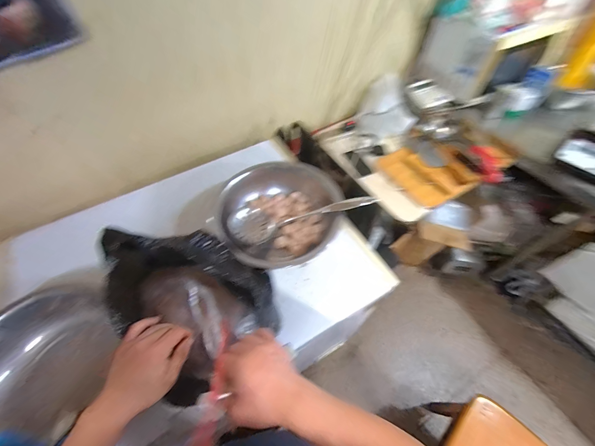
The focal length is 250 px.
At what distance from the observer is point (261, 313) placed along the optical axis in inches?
18.06

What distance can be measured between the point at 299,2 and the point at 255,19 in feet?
0.556

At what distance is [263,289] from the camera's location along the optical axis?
18.97 inches

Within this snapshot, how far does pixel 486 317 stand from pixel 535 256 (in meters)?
0.485

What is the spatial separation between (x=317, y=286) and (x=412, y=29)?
1164 millimetres

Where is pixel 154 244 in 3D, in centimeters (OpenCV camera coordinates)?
(-24.2, 3.7, 43.0)

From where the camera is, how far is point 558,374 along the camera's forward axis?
52.02 inches

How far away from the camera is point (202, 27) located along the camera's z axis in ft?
2.550

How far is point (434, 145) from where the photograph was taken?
108.4cm

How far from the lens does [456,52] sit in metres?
1.129

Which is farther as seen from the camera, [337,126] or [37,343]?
[337,126]

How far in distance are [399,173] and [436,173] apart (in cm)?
13.7

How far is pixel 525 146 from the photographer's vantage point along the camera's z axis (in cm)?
126.8

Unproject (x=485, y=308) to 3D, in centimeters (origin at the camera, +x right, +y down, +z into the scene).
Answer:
(112.8, 51.5, 152.7)

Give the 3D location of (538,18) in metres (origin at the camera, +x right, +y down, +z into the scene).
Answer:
(0.920, -0.782, 0.972)

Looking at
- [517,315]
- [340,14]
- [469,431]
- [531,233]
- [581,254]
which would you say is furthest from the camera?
[517,315]

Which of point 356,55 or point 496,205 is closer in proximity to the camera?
point 356,55

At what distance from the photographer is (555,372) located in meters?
1.333

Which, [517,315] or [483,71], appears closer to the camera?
[483,71]

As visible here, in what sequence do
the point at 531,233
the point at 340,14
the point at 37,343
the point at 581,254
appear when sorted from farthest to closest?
the point at 531,233 > the point at 581,254 > the point at 340,14 > the point at 37,343

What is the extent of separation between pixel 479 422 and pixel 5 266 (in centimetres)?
152.7

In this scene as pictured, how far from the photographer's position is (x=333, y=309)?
0.602 m

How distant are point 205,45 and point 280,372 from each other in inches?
37.02
